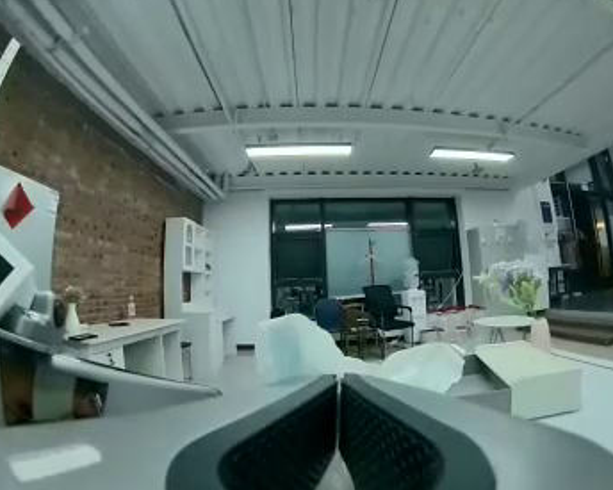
I'm trying to figure out if point x=380, y=15 or point x=483, y=236 is closer to the camera. Which?
=> point x=380, y=15
Point x=425, y=11 is how far from the camera?
=> 1.34 meters
Could you tell me how far apart point x=334, y=246 and point x=380, y=15 really are?
=> 3.15 meters
Does point x=462, y=143 lie farther from the camera than point x=334, y=246?
=> no
